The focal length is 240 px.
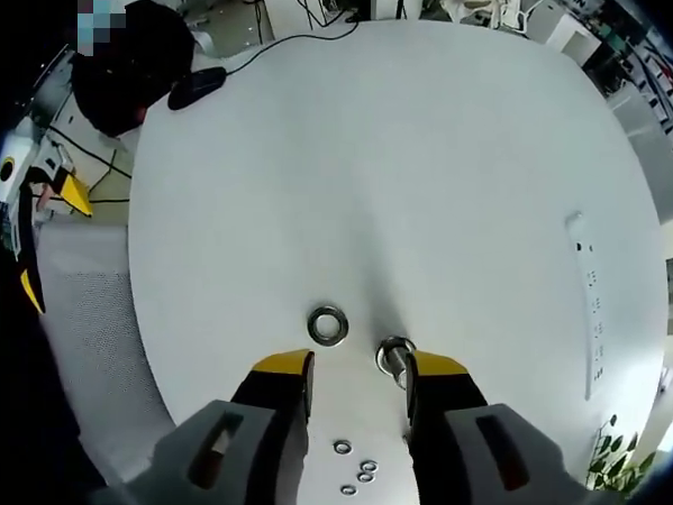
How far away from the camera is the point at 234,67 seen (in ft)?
0.891

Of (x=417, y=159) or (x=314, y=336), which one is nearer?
(x=314, y=336)

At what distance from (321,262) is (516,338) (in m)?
0.220

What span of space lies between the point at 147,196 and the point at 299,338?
0.275 m

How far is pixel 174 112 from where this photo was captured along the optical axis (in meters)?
0.267

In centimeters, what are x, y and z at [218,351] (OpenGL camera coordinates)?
(-12.1, -10.1, -20.8)

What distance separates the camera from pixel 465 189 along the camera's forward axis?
21.6 cm

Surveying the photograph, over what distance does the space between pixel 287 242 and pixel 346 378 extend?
0.137 m

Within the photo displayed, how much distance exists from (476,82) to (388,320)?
1.166ft

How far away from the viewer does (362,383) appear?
7.65 inches

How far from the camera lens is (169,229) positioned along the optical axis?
0.233 meters

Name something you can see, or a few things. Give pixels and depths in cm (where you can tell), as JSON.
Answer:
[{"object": "big bolt", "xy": [392, 357], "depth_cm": 18.0}, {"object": "small washers", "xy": [366, 477]}]

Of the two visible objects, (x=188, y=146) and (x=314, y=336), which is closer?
(x=314, y=336)

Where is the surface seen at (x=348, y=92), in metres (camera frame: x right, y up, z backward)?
(0.013, 0.195, -0.244)

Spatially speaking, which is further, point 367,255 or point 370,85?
point 370,85

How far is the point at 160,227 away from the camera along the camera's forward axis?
0.235m

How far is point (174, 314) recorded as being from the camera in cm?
21.7

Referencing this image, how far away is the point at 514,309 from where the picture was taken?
0.632 ft
